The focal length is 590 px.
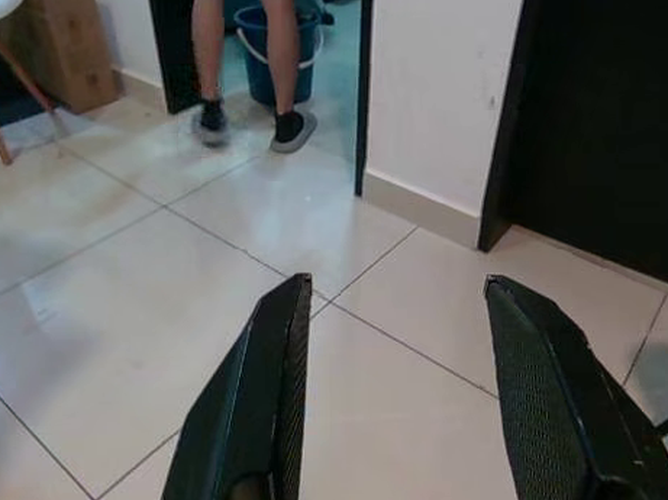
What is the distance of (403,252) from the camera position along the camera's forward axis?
4.016 ft

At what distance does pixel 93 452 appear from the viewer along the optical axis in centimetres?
88.9

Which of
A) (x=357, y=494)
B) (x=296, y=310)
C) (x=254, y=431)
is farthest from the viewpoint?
(x=357, y=494)

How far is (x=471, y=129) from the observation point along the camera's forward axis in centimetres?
108.5

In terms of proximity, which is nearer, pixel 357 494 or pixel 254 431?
pixel 254 431

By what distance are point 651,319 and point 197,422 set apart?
1.129 meters

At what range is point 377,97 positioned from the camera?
118.5 centimetres

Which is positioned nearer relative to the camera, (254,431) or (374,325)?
(254,431)

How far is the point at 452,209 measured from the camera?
3.972 ft

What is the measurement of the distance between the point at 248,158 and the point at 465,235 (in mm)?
633

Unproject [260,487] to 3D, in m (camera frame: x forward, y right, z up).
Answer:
(0.067, -0.008, -0.027)

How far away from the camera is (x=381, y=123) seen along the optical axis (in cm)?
121.5

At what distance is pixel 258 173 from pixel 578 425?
144.4 cm

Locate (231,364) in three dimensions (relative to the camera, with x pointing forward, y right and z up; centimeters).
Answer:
(8.3, -1.5, -1.6)

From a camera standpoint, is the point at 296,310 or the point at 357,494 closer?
the point at 296,310

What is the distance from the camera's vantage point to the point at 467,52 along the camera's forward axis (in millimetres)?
1013

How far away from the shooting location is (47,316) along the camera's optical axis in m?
1.104

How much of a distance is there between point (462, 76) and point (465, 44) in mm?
58

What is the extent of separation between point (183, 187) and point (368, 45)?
59.4 centimetres

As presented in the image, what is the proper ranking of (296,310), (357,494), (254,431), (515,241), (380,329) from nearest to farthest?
(254,431) → (296,310) → (357,494) → (380,329) → (515,241)

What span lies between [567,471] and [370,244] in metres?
1.175

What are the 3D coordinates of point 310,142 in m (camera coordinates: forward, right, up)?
(1.602, -0.064, 0.298)

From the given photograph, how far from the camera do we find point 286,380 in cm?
8.1
